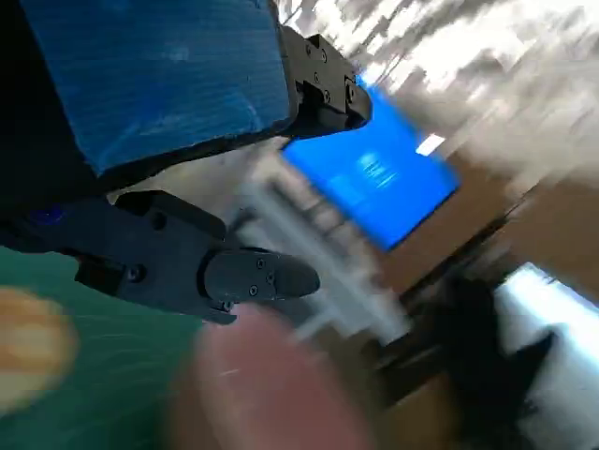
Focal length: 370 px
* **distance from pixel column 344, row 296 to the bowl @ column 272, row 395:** 0.89 m
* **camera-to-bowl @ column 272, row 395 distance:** 0.39 m
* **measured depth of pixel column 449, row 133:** 4.56 m
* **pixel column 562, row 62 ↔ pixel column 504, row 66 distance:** 0.52 m
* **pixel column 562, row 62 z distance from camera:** 3.44 m
